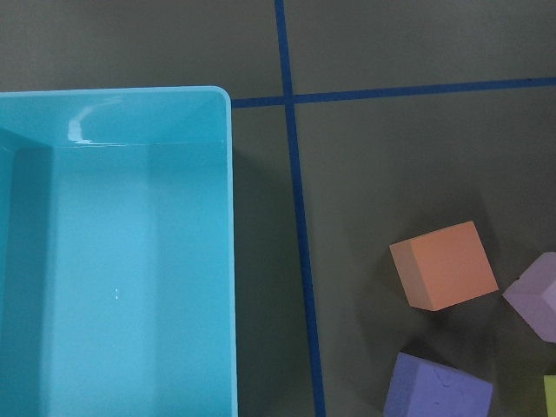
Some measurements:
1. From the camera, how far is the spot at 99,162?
~41.0 centimetres
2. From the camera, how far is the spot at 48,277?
~38.9 centimetres
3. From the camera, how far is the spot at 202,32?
~44.2 centimetres
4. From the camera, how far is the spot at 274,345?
~38.7 centimetres
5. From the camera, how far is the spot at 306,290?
~39.7 centimetres
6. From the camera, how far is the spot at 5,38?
~43.5 centimetres
